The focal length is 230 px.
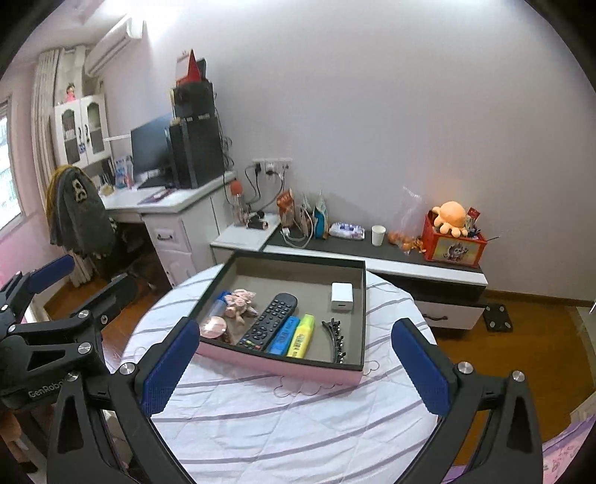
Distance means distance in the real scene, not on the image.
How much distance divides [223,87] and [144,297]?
1.562 meters

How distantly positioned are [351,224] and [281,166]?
52.4 centimetres

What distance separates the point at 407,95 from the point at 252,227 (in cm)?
111.1

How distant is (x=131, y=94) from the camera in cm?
117.5

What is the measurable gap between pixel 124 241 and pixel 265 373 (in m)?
1.437

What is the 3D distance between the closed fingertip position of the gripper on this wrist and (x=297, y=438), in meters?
0.220

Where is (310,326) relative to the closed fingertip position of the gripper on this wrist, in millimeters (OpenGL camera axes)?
(26, -81, -235)

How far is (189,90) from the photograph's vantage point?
0.850 m

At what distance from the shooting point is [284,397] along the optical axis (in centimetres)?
28.1

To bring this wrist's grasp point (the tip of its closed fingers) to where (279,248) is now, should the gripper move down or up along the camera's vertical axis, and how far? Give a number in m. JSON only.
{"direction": "up", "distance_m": 0.069}

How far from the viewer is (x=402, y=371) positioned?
291mm

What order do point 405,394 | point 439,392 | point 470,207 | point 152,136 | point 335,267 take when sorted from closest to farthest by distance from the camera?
point 439,392, point 405,394, point 335,267, point 470,207, point 152,136

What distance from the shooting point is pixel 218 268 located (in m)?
0.540

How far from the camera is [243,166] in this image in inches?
51.81

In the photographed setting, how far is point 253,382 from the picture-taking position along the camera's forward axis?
30.1 cm

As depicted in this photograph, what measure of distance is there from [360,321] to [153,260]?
6.637 ft

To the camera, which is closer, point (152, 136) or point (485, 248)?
point (485, 248)

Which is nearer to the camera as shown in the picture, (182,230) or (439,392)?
(439,392)

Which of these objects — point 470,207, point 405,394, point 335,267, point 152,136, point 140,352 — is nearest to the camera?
point 405,394

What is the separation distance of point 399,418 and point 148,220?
1.265 metres

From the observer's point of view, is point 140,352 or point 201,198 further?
point 201,198

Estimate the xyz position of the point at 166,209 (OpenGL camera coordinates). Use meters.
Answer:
(-0.593, 0.214, -0.940)

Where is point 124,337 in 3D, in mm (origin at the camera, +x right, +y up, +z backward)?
(-1125, -545, -1144)

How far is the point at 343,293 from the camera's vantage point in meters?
0.414

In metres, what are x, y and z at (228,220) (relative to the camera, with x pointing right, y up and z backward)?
(-0.396, 0.212, -1.342)

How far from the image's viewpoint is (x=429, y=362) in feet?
0.236

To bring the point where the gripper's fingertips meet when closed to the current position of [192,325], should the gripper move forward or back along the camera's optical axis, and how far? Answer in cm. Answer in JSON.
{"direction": "back", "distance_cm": 2.9}
